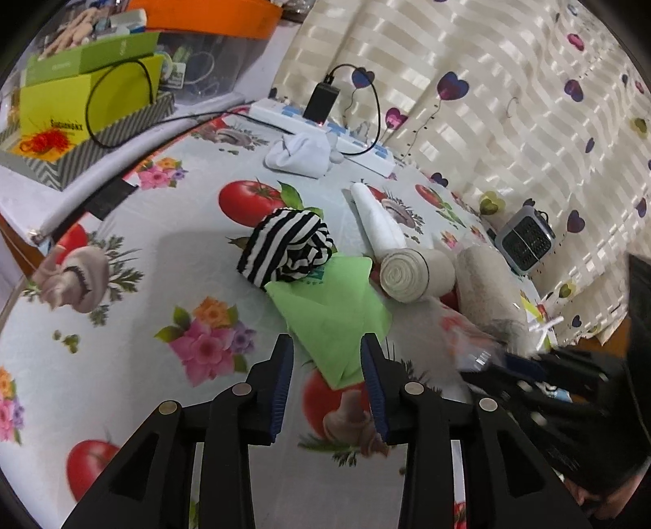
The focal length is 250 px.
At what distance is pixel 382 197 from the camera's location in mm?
329

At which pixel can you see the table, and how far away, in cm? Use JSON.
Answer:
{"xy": [122, 285], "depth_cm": 12.4}

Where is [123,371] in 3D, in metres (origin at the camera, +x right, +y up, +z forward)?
(-0.113, -0.053, 0.099)

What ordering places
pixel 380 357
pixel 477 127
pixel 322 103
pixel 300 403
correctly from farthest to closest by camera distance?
pixel 477 127 → pixel 322 103 → pixel 300 403 → pixel 380 357

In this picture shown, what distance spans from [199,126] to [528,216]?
1.990ft

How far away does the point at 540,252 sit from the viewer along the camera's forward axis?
0.39m

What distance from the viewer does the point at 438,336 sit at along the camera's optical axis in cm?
21.6

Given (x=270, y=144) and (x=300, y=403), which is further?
(x=270, y=144)

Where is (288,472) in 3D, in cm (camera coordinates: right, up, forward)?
(-2.0, -10.8, 10.6)

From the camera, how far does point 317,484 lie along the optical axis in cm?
10.7

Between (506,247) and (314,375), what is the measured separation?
50.9 centimetres

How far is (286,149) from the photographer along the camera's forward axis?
0.24 metres

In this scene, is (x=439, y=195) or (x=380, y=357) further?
(x=439, y=195)

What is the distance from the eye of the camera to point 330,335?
0.509ft

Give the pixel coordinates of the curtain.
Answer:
(508, 102)

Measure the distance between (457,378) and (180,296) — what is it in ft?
0.77

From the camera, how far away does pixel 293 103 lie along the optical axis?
0.44 metres

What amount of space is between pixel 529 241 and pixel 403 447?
497 mm

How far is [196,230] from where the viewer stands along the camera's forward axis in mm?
174

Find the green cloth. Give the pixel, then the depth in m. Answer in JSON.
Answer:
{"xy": [331, 313], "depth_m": 0.164}
